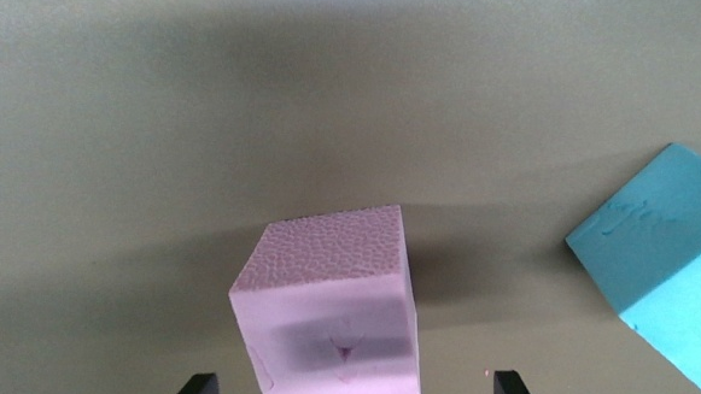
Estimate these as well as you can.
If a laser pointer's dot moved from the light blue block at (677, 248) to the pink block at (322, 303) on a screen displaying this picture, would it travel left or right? Left
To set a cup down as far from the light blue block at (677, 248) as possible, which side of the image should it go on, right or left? Left
